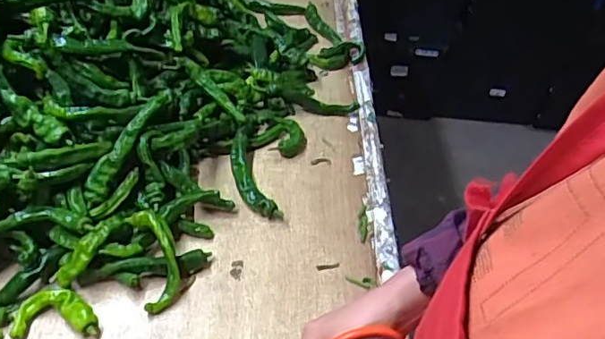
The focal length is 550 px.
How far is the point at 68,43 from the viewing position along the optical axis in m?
0.676

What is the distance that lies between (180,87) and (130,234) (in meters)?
0.245

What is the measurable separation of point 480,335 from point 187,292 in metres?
0.420

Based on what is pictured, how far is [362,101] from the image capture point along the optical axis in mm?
882

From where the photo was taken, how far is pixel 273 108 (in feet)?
2.837

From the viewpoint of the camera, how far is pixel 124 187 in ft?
2.208

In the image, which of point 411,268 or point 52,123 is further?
point 52,123

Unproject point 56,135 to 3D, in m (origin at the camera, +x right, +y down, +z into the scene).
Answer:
(-0.282, -0.039, 0.628)

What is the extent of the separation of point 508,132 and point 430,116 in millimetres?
318

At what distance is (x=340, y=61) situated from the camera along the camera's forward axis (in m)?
0.982

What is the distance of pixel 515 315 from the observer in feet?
0.869

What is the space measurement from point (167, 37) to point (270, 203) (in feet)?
0.996

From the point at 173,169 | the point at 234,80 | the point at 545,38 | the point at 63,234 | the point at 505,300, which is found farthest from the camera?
the point at 545,38

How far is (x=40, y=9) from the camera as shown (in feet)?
2.186

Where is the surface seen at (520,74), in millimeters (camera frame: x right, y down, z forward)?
(824, -359, 2074)

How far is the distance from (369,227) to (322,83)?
32.2 cm

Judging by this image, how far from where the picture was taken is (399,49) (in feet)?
6.391

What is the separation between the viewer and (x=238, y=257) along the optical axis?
67.7 centimetres

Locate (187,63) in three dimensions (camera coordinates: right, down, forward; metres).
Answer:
(-0.164, -0.151, 0.781)

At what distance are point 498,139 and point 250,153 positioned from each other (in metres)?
1.650

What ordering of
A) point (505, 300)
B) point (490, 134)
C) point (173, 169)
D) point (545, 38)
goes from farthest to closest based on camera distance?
point (490, 134), point (545, 38), point (173, 169), point (505, 300)

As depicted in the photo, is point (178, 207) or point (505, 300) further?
point (178, 207)

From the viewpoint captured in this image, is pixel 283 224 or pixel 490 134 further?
pixel 490 134
